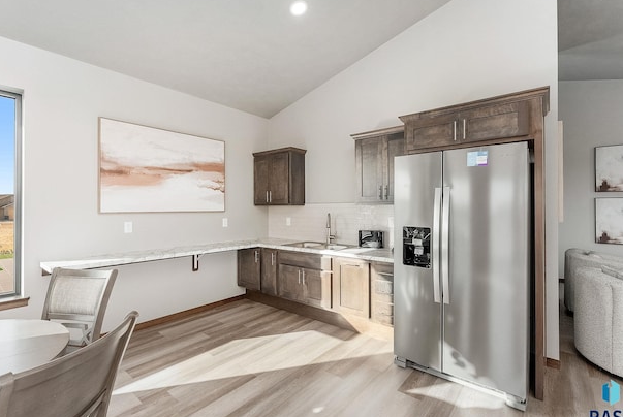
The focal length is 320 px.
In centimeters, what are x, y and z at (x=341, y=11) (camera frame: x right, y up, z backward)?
(30, 197, -317)

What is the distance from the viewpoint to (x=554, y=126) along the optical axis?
9.25 ft

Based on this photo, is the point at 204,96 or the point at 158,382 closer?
the point at 158,382

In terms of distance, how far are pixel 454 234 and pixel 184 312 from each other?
3272mm

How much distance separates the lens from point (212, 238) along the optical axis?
4.32m

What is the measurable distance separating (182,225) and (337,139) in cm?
231

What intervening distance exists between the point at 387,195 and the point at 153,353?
284cm

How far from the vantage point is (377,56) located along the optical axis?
12.9 feet

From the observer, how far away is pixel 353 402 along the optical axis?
2305 mm

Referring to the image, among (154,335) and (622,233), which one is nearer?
(154,335)

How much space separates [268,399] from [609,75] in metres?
5.91

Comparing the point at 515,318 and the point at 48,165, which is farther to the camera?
the point at 48,165

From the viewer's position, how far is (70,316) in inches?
78.3

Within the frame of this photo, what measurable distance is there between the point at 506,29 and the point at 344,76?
6.09 ft

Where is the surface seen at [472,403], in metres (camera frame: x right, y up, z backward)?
(1.14, -1.38, -2.31)

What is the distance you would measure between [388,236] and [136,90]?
335 centimetres

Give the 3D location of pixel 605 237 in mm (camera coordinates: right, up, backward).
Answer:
(4180, -415, -4623)

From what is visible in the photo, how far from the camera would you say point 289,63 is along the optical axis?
3842 millimetres

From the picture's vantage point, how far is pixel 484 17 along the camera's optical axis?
3.17 meters

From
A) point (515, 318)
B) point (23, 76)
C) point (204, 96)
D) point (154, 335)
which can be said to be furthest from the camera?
point (204, 96)

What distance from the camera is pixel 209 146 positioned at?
422cm

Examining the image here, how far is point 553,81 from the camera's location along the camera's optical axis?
2.80 meters

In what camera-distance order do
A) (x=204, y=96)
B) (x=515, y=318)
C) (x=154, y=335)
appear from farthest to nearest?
(x=204, y=96) → (x=154, y=335) → (x=515, y=318)
